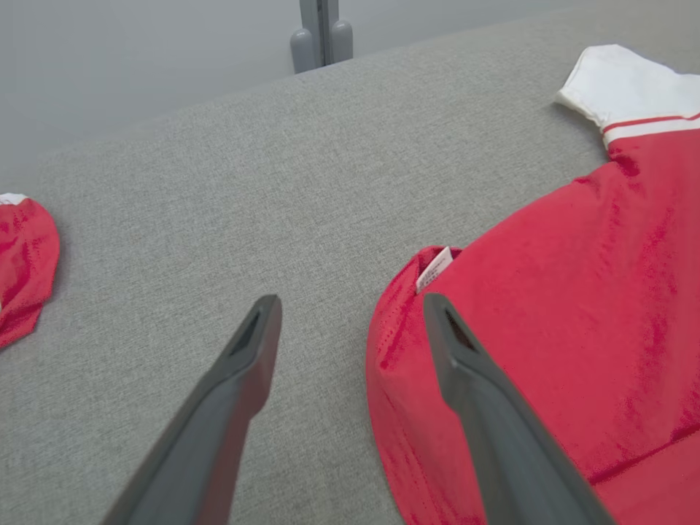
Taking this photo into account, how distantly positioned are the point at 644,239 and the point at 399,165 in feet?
0.52

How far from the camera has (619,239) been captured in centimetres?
19.8

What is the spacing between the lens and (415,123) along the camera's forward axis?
0.28 meters

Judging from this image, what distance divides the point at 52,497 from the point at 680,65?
0.57 m

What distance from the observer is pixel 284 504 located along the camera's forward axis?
0.517 feet

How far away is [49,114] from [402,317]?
65.6 centimetres

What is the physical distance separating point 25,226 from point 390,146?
0.25m

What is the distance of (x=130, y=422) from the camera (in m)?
0.18

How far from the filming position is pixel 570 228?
7.76 inches

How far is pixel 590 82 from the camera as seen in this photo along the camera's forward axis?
29.1 cm

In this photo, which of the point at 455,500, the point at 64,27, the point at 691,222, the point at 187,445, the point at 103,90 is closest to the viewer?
the point at 187,445

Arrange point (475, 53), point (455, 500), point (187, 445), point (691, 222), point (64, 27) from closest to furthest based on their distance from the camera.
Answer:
point (187, 445) → point (455, 500) → point (691, 222) → point (475, 53) → point (64, 27)

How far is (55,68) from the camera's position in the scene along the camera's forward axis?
499mm

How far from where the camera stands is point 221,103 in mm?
320

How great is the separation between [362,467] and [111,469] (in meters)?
0.12

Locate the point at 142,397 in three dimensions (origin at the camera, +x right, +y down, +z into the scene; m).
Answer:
(-0.107, 0.069, 0.183)

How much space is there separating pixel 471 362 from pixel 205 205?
0.22m

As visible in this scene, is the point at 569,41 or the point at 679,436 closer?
the point at 679,436

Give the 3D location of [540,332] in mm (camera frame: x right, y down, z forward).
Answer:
(97, 35, 176)

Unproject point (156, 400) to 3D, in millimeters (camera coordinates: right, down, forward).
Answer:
(-99, 71, 181)

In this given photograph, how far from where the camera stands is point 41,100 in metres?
0.52

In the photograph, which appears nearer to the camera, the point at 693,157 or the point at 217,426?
the point at 217,426

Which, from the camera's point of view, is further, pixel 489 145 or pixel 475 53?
pixel 475 53
